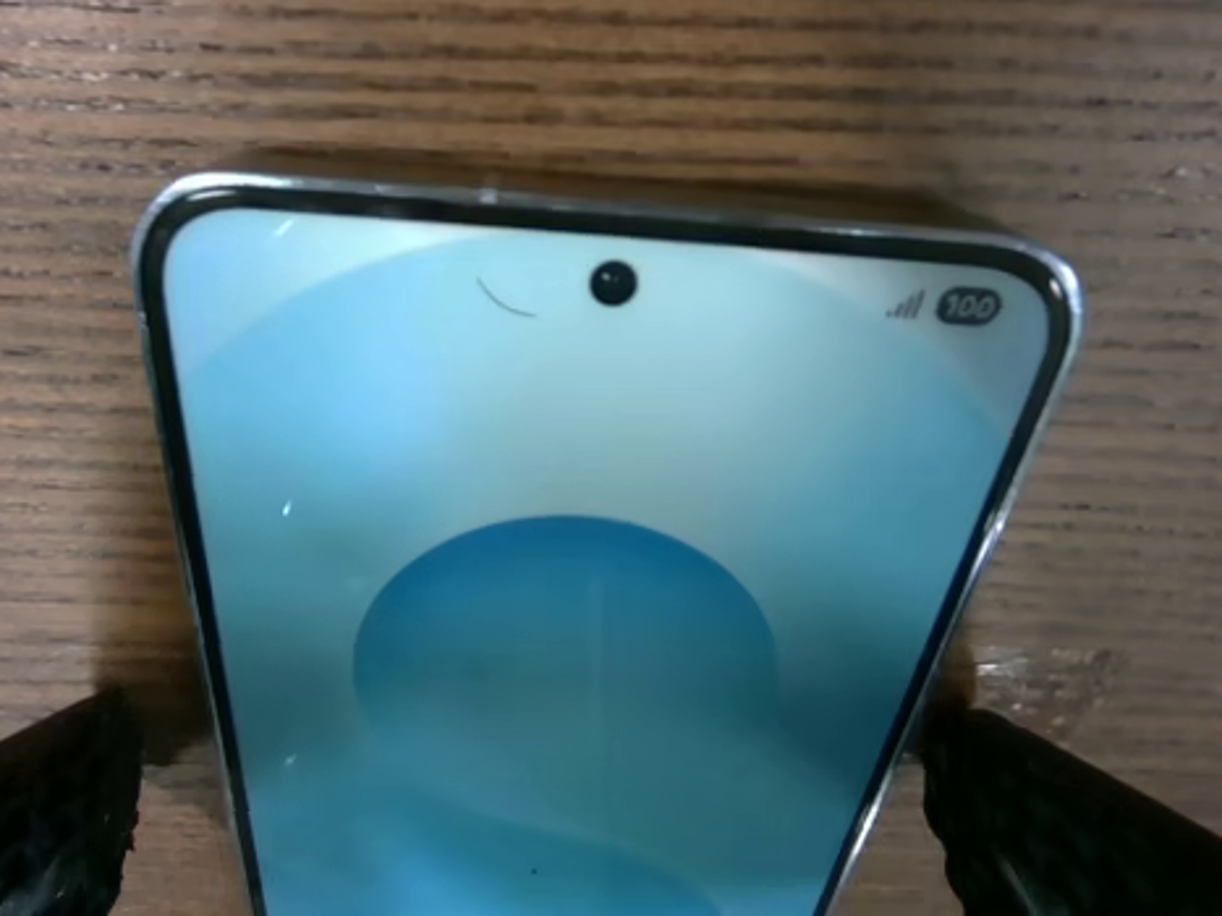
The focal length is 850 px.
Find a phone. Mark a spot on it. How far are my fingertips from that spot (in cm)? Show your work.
Where the fingertips would meet: at (539, 748), depth ≈ 9.5 cm
Phone: at (603, 430), depth ≈ 7.0 cm
Forward = object depth - fingertip depth = 7.0 - 9.5 = -2.5 cm
Right of the fingertips ≈ 0.5 cm
Down from the fingertips ≈ -3.5 cm
Distance = √(forward² + right² + down²) = √((-2.5)² + 0.5² + (-3.5)²) = 4.3 cm
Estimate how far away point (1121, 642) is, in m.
0.093
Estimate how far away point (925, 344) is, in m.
0.065
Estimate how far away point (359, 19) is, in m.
0.062
